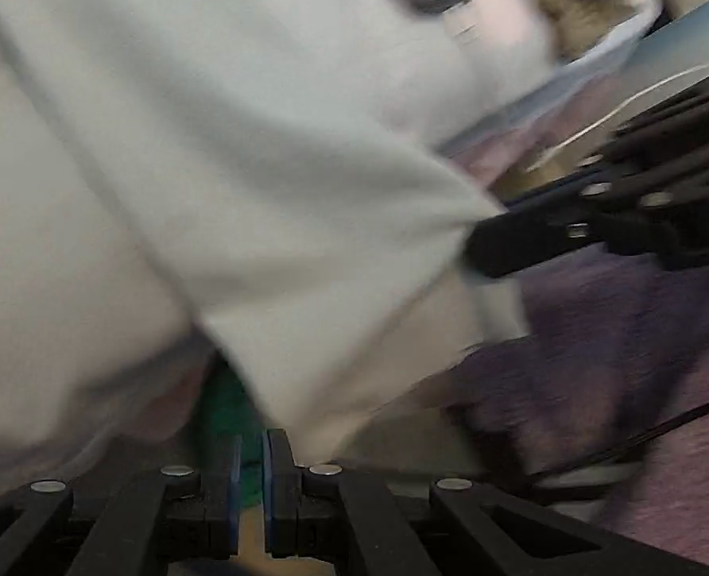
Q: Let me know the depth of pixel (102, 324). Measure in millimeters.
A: about 160 mm
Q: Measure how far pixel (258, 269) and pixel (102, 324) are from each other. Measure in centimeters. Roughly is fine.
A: about 5 cm
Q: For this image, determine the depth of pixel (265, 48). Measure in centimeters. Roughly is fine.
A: about 21 cm
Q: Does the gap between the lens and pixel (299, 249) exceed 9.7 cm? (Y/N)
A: Y
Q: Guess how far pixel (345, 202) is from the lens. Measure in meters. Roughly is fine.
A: about 0.20 m
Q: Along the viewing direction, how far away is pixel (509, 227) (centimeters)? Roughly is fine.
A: about 17 cm
